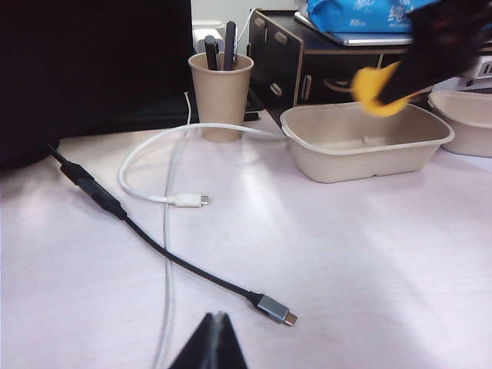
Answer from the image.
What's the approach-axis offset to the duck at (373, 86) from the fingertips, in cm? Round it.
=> Only counting the approach direction, the duck at (373, 86) is forward of the fingertip plane by 26cm.
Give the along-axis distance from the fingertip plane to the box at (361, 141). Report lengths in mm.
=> The fingertips would draw even with the box at (361, 141) after a forward move of 359mm.
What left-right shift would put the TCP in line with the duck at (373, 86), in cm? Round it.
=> Lining my fingers up with the duck at (373, 86) takes a sideways move of 12cm right.
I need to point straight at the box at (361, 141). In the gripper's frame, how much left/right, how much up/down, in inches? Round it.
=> To center the box at (361, 141) on the tool axis, the gripper moves 6in right and 4in down.
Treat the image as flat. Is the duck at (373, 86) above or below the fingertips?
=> The duck at (373, 86) appears above the fingertips in the image.
